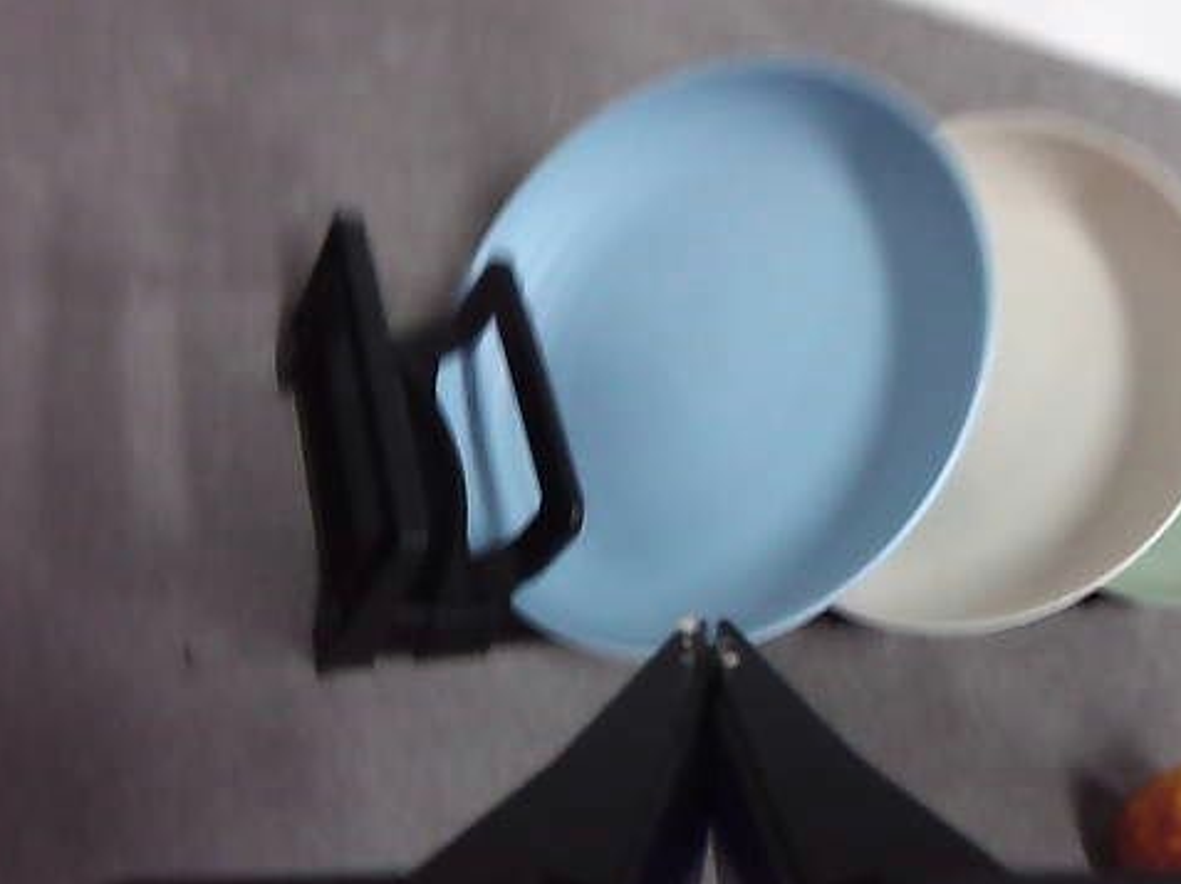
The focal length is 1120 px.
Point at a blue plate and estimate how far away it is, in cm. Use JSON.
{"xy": [746, 256], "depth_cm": 38.7}
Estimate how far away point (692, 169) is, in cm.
40.2
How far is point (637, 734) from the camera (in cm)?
10.1
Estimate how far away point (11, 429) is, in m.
0.334
